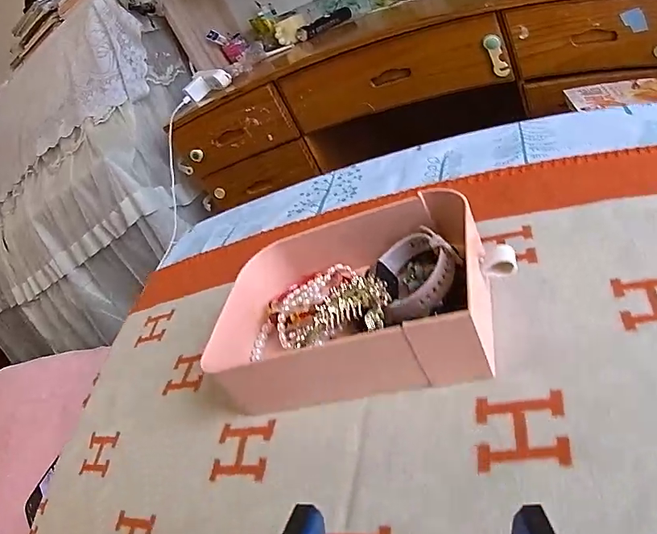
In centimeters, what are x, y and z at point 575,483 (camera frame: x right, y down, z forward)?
(10.6, 9.1, 17.8)

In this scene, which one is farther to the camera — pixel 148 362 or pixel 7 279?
pixel 7 279

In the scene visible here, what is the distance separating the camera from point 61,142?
4.357 feet

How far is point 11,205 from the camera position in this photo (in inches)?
59.49

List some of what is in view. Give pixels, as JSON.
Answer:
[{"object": "book", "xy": [642, 93]}, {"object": "small white ring", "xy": [502, 261]}, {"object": "white watch", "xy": [416, 273]}]

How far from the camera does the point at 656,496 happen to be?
0.154 metres

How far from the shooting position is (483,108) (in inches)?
40.58

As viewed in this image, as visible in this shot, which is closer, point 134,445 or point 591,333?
point 591,333

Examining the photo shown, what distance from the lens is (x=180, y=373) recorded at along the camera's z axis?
0.397 metres

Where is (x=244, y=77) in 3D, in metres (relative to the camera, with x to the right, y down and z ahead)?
(-0.224, -0.486, 1.179)

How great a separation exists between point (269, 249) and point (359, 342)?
15.6 centimetres

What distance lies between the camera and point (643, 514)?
151 millimetres

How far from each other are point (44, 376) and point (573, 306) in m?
1.027

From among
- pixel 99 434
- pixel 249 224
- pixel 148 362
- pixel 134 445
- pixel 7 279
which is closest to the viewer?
pixel 134 445

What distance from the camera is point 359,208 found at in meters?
0.464

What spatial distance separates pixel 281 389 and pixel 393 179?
10.76 inches

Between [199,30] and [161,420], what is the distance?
1.317 metres

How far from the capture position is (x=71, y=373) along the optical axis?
0.856m
